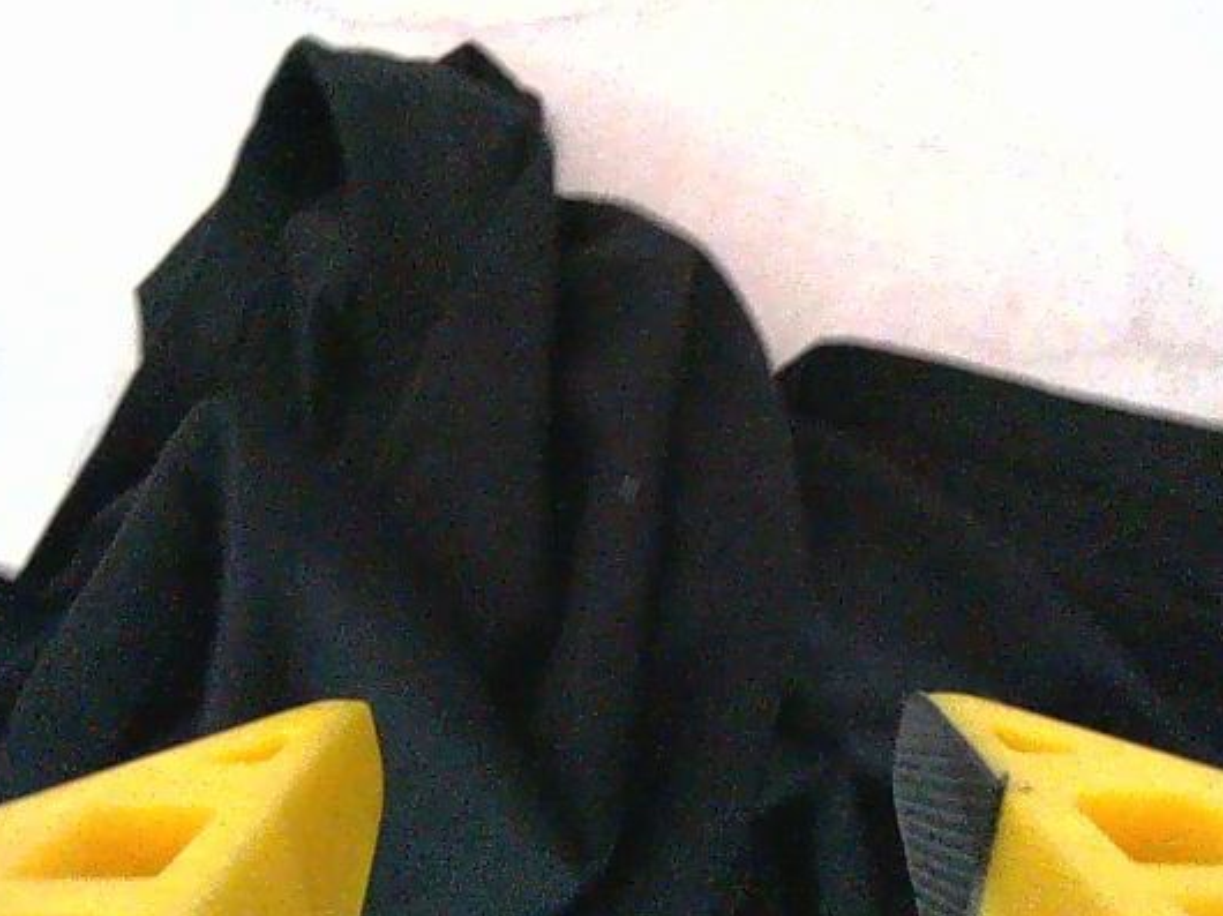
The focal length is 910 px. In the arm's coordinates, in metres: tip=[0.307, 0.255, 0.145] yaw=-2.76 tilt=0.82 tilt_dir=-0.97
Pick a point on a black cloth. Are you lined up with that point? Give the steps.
Black cloth: pixel (458, 458)
Spot straight below the gripper: (726, 735)
Error right in the picture ≈ -0.046 m
Error up in the picture ≈ 0.049 m
Picture right, in the arm's axes = (cos(yaw), sin(yaw)) = (cos(-2.76), sin(-2.76)) = (-0.928, -0.372)
Picture up, in the arm's axes = (-sin(yaw), cos(yaw)) = (0.372, -0.928)
Move = error right × picture right + error up × picture up = -0.046 × (-0.928, -0.372) + 0.049 × (0.372, -0.928) = (0.061, -0.028) m
Goal = tip + move = (0.307, 0.255) + (0.061, -0.028) = (0.368, 0.227) m
Distance to move = √(0.061² + (-0.028)²) = 0.067 m
Lined up (within 0.02 m)? 0.067 ≥ 0.02, so no
